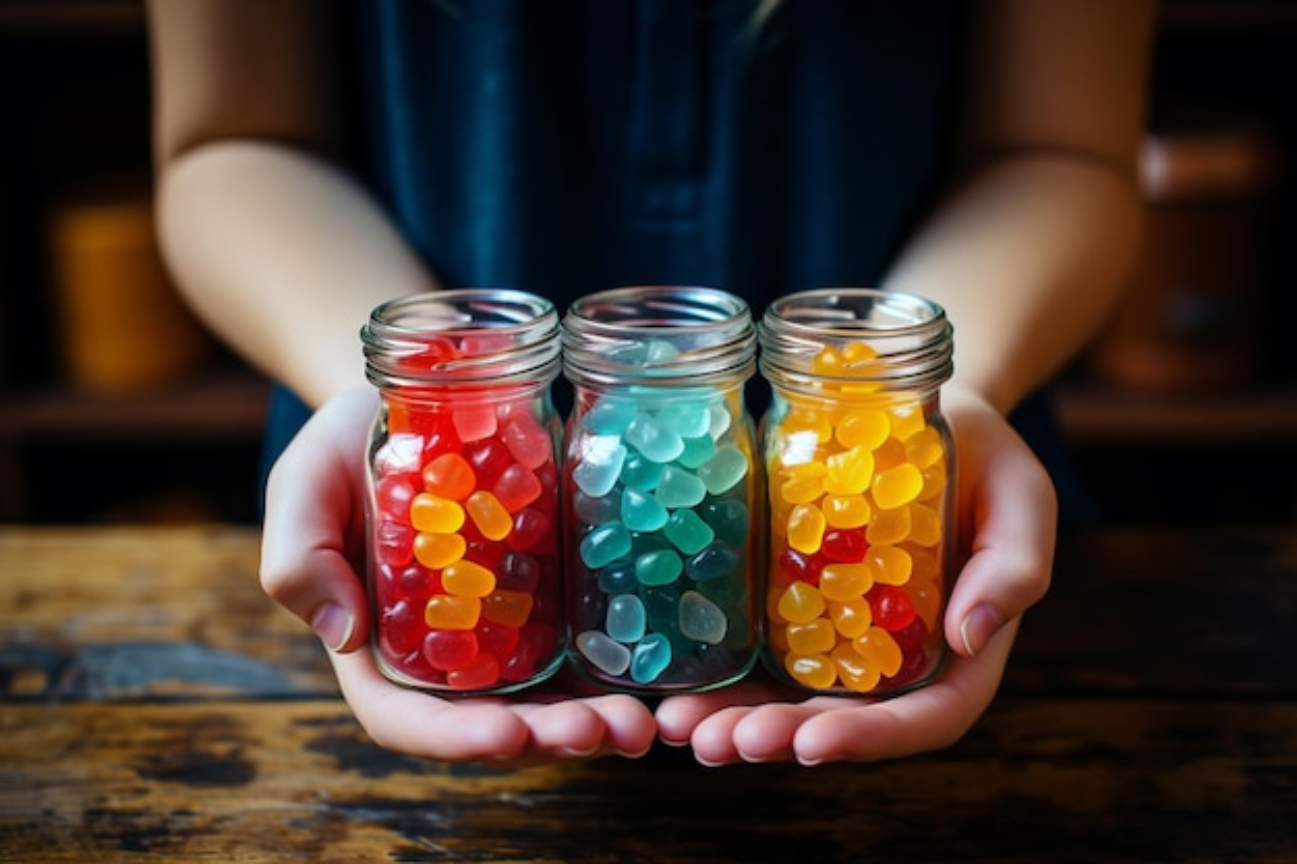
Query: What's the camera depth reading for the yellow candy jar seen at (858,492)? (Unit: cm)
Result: From the viewpoint of this photo, the yellow candy jar seen at (858,492) is 60.1 cm away.
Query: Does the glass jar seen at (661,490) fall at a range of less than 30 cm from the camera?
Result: no
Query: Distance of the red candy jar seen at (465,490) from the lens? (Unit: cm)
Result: The distance between the lens and the red candy jar seen at (465,490) is 60.2 cm.
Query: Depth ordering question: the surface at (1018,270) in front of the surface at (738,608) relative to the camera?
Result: no
